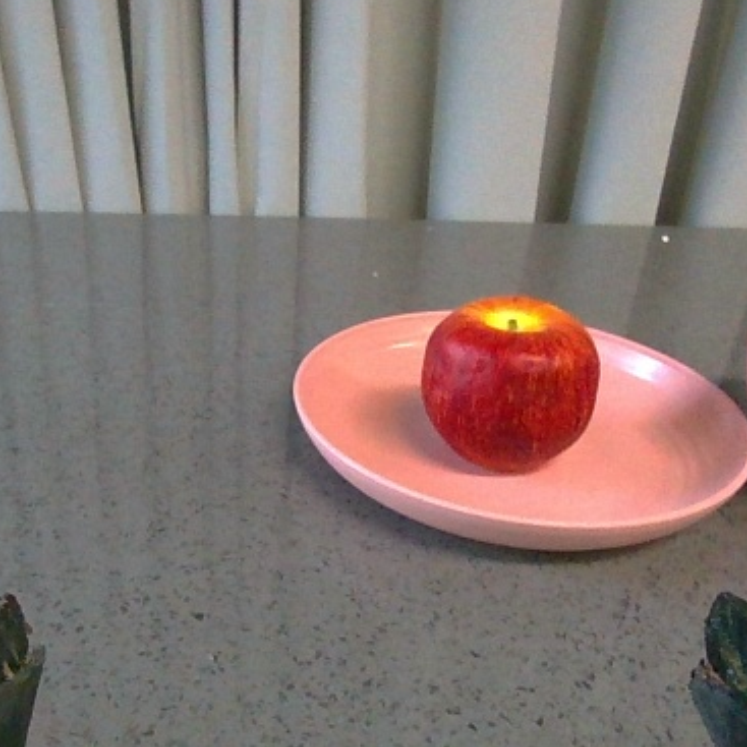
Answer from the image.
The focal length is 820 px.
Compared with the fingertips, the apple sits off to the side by 0.080 meters right.
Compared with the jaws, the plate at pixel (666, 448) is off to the right.
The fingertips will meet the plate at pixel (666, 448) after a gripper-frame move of 0.164 meters right, 0.116 meters down and 0.231 meters forward.
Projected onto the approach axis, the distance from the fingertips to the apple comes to 0.203 meters.
